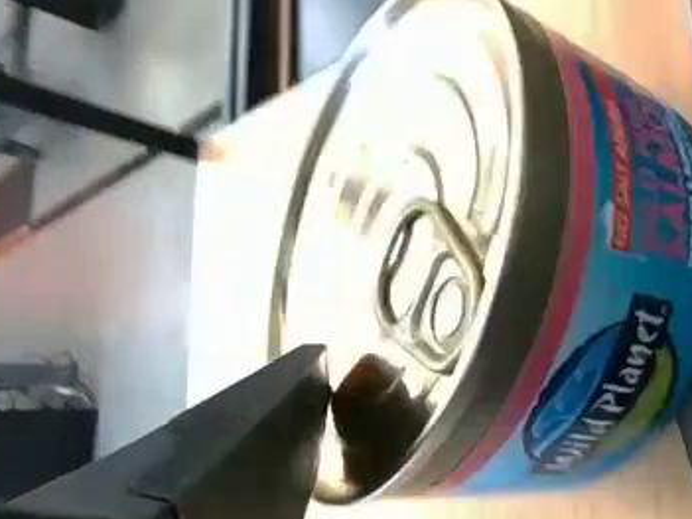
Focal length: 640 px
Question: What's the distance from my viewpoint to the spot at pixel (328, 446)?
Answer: ~103 mm.

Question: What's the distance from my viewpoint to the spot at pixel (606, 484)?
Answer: ~122 mm.

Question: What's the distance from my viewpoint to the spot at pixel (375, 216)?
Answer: ~112 mm.

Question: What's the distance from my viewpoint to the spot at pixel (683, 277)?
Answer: ~80 mm.

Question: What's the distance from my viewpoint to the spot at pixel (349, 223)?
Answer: ~120 mm.

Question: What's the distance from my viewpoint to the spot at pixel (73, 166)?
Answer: ~3077 mm.

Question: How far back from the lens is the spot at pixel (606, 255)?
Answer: ~74 mm.

